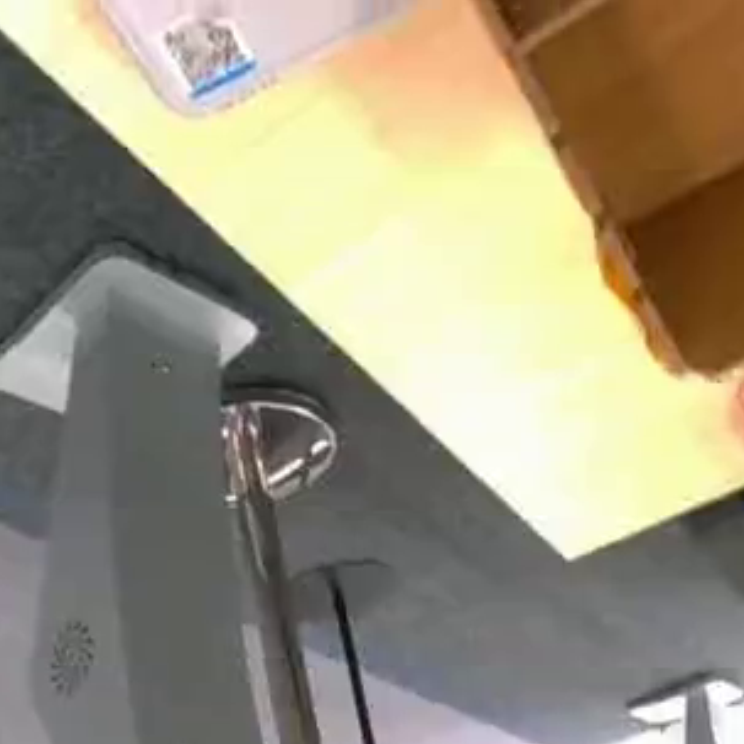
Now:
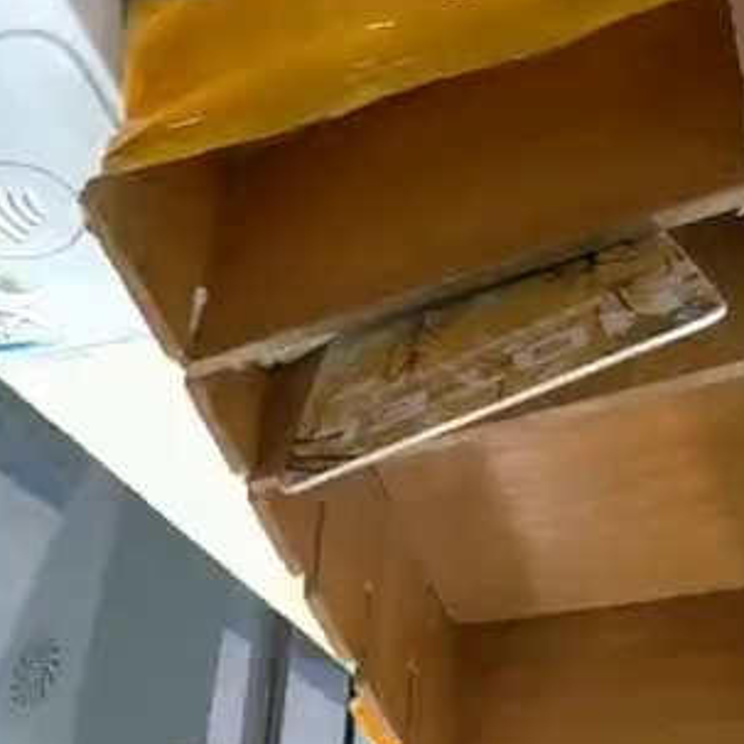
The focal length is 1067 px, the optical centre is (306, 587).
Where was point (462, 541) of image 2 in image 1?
[624, 136]
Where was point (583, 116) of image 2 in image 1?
out of view
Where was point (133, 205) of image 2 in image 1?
out of view
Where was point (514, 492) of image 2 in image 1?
[663, 70]
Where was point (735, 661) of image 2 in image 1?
out of view
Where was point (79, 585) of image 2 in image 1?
[97, 571]
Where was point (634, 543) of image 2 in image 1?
out of view
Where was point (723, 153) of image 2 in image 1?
out of view
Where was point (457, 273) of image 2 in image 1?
out of view
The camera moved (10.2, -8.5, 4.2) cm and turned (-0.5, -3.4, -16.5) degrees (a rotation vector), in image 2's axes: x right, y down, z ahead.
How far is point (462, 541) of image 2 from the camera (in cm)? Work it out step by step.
In image 1: (624, 136)
Lens distortion: small
Without the rotation = (624, 136) rotated by (0.5, 3.4, 16.5) degrees = (815, 236)
Disparity in x = 815 − 462 = 353 px
Pixels from centre = 815 − 306 = 509 px
Depth = (focal length × move right − pixels from centre × move ahead) ÷ disparity = (1067 × 10.2 − 509 × 4.2) ÷ 353 = (10883.4 − 2137.8) ÷ 353 = 8745.6 ÷ 353 = 24.8 cm
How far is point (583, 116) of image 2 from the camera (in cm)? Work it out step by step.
In image 1: out of view, so can't triangulate
Depth by eye ≈ 15.6 cm
